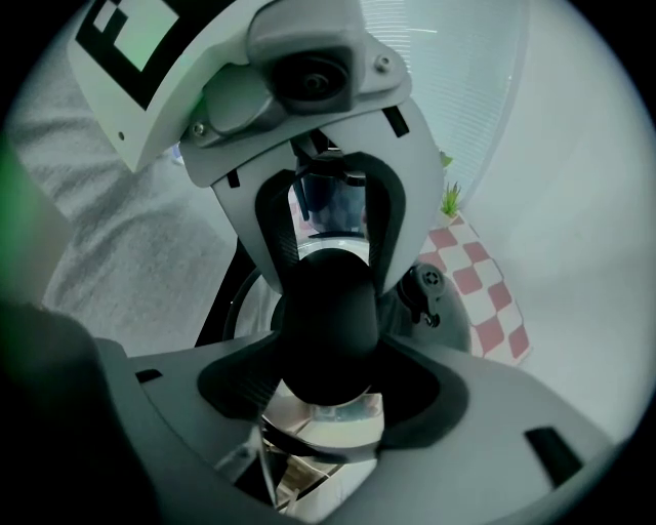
Not the pixel distance, the real one: how far is pixel column 446, row 197 from pixel column 226, row 193?
Options: 48.3 centimetres | 102.8 centimetres | 22.7 centimetres
=> 48.3 centimetres
What's the depth to pixel column 451, row 229?
Options: 57.9 centimetres | 38.8 centimetres | 86.5 centimetres
=> 38.8 centimetres
Who's closer to the camera, pixel column 465, row 291 or pixel column 443, row 316?
Options: pixel column 443, row 316 | pixel column 465, row 291
=> pixel column 443, row 316
Pixel column 446, row 197 farther than pixel column 226, row 193 by?
Options: 14.6 centimetres | 28.0 centimetres
=> 28.0 centimetres
